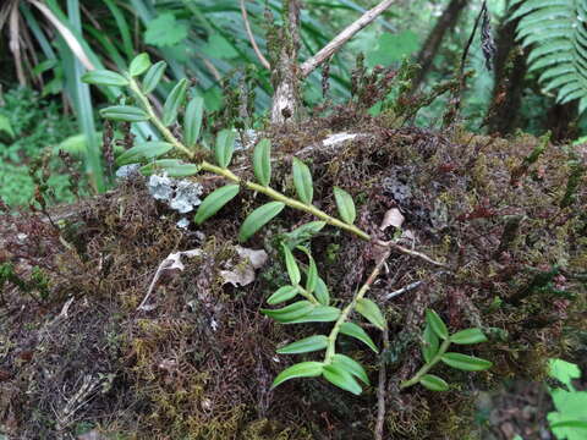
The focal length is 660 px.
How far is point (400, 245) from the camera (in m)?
0.337
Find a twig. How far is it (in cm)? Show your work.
Pixel: (411, 253)
Edge pixels: (377, 240), (449, 268)
Size in pixels = sqrt((449 - 377)^2 + (268 - 240)^2) = 77 px
Actual size ≈ 3.9 cm
Depth = focal length * actual size / size in pixels = 660 * 3.9 / 77 = 33.4 cm
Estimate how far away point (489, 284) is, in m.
0.326
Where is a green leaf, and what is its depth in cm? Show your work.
Pixel: (170, 168)
Edge pixels: (141, 168), (198, 169)
Size in pixels = sqrt((198 - 141)^2 + (169 - 168)^2) = 57 px
Actual size ≈ 3.0 cm
Depth = focal length * actual size / size in pixels = 660 * 3.0 / 57 = 34.7 cm
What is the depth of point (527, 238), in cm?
35.2
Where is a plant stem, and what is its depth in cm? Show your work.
Pixel: (235, 176)
Edge pixels: (130, 86), (369, 240)
Size in pixels = sqrt((369 - 130)^2 + (240 - 86)^2) = 284 px
Actual size ≈ 14.6 cm
Depth = focal length * actual size / size in pixels = 660 * 14.6 / 284 = 33.9 cm
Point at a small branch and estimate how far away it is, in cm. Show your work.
Pixel: (354, 304)
Edge pixels: (324, 362), (388, 248)
Size in pixels = sqrt((388 - 324)^2 + (362 - 248)^2) = 131 px
Actual size ≈ 5.9 cm
Depth = focal length * actual size / size in pixels = 660 * 5.9 / 131 = 29.7 cm
